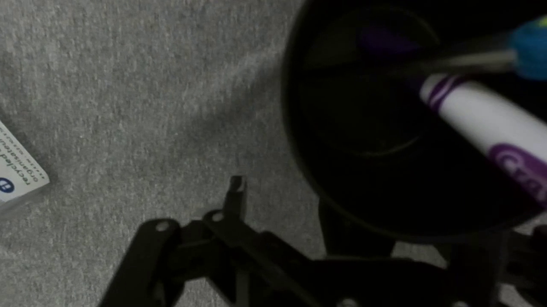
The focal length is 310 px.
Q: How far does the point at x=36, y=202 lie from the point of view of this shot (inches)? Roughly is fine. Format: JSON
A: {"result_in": 8}
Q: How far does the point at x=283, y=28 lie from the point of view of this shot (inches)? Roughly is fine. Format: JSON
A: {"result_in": 7}
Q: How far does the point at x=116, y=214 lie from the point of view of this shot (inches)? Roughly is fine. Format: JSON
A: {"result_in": 8}
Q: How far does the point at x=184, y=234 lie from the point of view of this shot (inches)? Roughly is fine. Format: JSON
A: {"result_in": 4}
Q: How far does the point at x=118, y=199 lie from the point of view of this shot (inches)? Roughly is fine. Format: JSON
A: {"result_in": 8}
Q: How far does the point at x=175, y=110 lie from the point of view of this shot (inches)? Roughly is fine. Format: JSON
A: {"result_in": 8}
